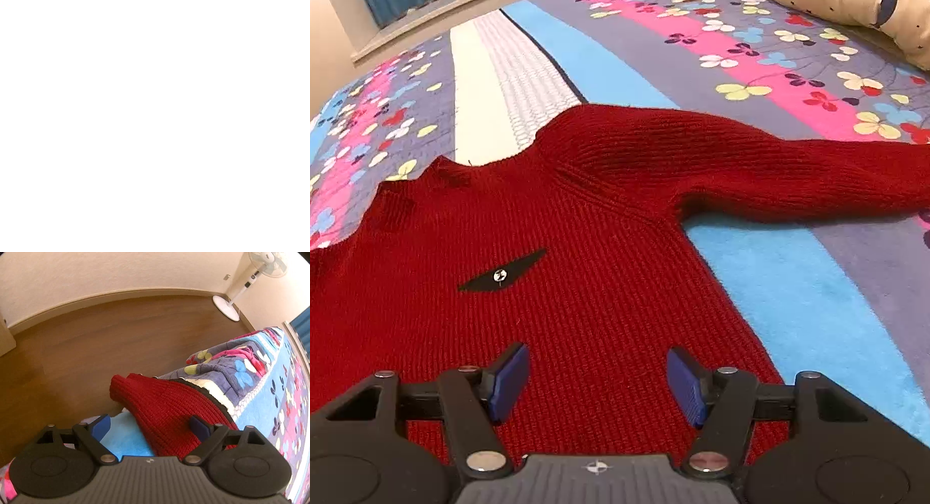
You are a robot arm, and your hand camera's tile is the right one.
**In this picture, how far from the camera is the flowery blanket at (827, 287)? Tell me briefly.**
In this image, the depth of the flowery blanket at (827, 287) is roughly 26.3 cm.

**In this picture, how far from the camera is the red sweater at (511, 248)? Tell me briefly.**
In this image, the depth of the red sweater at (511, 248) is roughly 33.1 cm.

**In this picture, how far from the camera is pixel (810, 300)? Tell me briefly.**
In this image, the depth of pixel (810, 300) is roughly 26.0 cm.

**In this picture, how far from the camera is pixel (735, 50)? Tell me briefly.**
In this image, the depth of pixel (735, 50) is roughly 57.6 cm.

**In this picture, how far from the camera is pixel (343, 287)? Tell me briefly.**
In this image, the depth of pixel (343, 287) is roughly 33.5 cm.

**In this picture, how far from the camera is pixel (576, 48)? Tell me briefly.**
In this image, the depth of pixel (576, 48) is roughly 67.9 cm.

